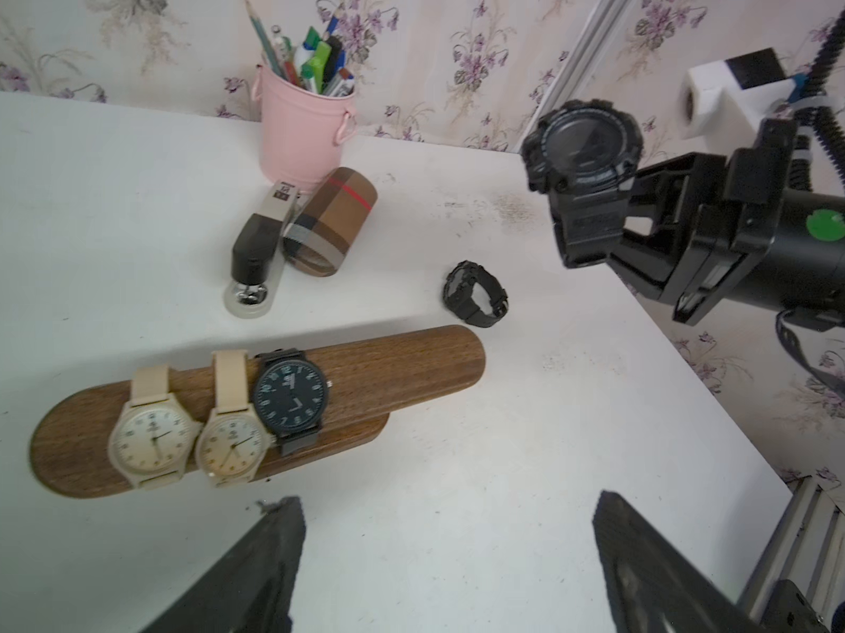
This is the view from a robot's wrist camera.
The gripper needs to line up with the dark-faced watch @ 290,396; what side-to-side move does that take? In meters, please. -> 0.093 meters to the left or so.
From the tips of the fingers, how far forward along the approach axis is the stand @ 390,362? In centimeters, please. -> Roughly 14.5 centimeters.
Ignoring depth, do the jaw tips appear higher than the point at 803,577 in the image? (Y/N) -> Y.
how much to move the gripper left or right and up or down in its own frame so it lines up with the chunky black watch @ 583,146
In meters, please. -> Shift 0.060 meters to the right and 0.078 meters up.
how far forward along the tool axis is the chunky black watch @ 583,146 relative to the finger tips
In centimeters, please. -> 11.5 centimeters in the pointing direction.
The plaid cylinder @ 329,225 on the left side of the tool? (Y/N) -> Y
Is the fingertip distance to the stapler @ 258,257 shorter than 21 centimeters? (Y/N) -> N
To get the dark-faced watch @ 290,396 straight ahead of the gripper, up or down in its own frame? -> In the gripper's frame, pointing straight at the dark-faced watch @ 290,396 requires the gripper to move down.
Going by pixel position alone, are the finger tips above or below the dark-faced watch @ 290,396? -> In the shot, the finger tips are below the dark-faced watch @ 290,396.
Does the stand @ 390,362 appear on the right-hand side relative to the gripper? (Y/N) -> N
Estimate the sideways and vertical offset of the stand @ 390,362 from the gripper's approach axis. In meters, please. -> The sideways and vertical offset from the gripper's axis to the stand @ 390,362 is 0.043 meters to the left and 0.054 meters down.
